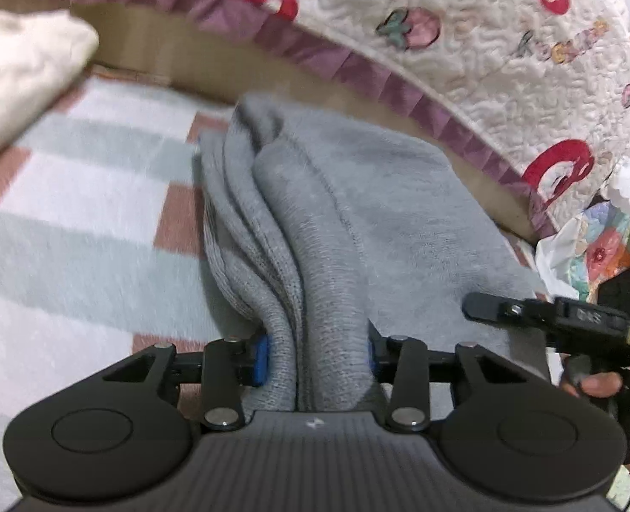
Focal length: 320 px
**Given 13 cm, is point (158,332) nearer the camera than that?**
no

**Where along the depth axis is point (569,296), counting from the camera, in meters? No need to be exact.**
Point (569,296) sits about 0.60 m away.

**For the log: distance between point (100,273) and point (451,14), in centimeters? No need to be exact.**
Looks like 45 cm.

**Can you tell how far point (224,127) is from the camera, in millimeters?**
325 mm.

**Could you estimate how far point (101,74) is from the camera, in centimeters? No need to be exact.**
I'd estimate 28 cm.

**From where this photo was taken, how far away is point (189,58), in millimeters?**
I'd say 312 mm.

